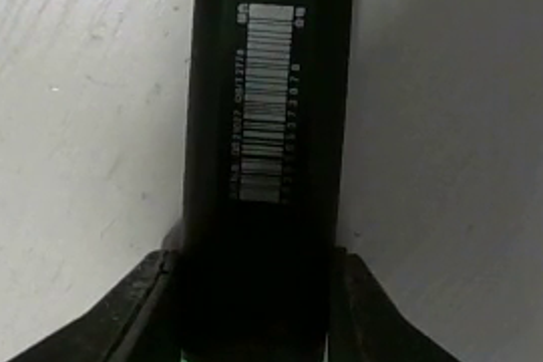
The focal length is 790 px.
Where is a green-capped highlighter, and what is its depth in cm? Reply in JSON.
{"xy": [274, 9], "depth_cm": 12.1}
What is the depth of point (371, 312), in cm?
11.2
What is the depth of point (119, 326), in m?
0.108
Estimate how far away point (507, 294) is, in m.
0.153
